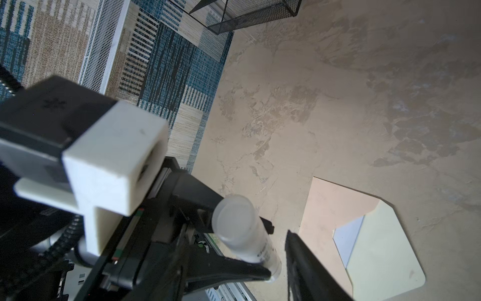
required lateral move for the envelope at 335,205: Right
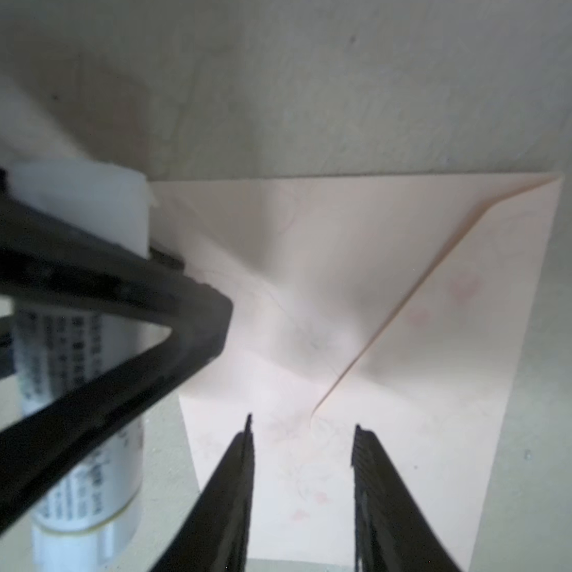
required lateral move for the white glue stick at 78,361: Left
